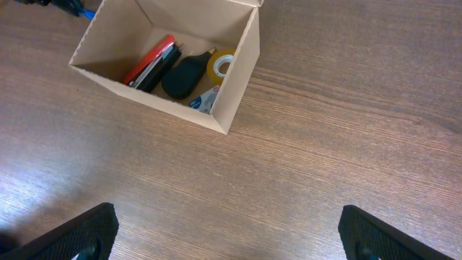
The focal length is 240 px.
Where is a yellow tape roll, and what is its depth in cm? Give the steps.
Location: (221, 58)
Edges: (211, 80), (225, 49)
Size in the image = √((225 − 211)² + (80 − 49)²) = 34 px
True size ≈ 5.0 cm
Distance = focal length × true size ÷ size in the image = 240 × 5.0 ÷ 34 = 35.3 cm
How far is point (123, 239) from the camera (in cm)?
32.6
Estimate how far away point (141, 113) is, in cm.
36.3
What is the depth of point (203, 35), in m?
0.364
